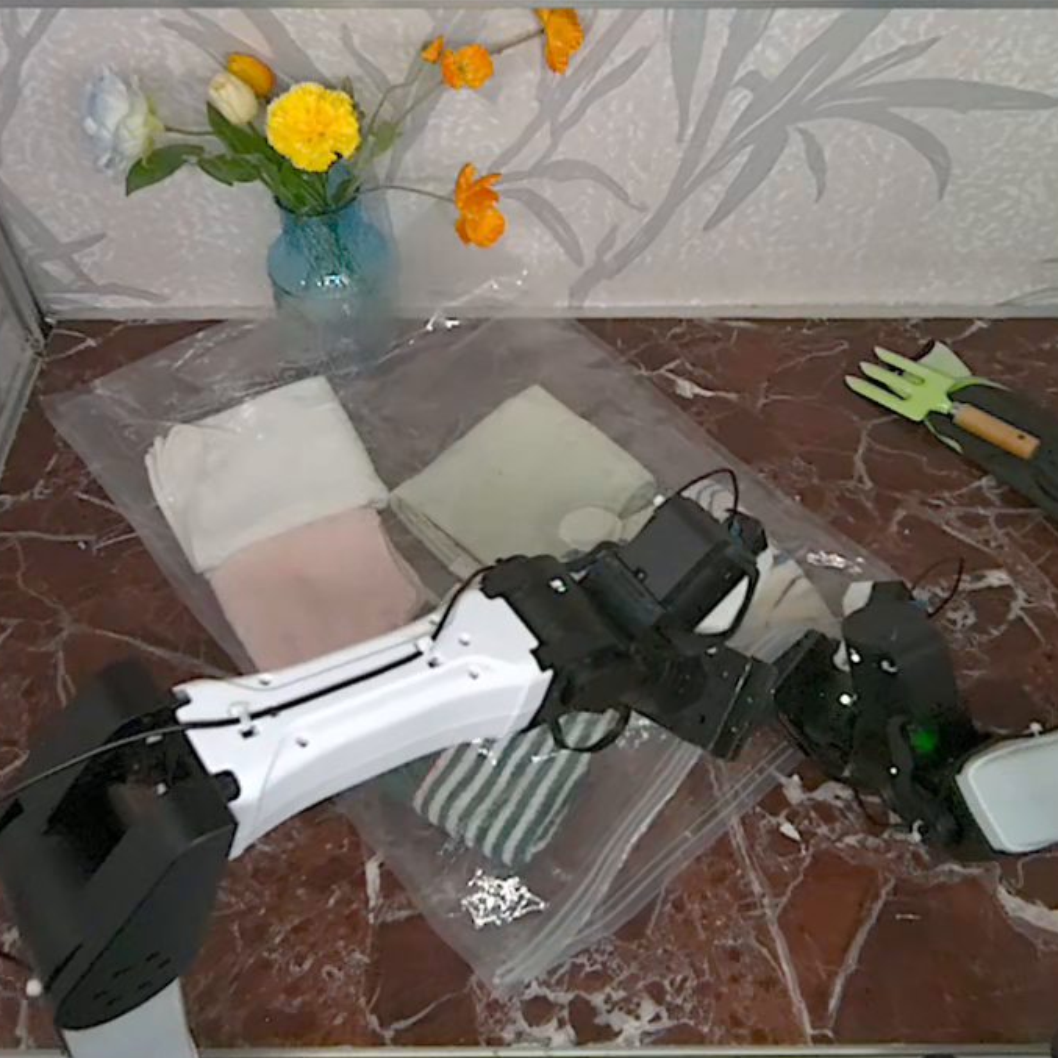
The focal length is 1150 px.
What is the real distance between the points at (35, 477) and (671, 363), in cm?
63.8
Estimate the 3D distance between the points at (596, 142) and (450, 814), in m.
0.630
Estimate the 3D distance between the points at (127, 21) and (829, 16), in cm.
61.8
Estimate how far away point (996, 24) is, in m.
1.025
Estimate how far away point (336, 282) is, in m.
1.110
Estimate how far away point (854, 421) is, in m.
1.149
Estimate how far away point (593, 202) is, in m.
1.169
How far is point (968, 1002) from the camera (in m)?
0.809
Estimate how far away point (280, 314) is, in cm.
114.9
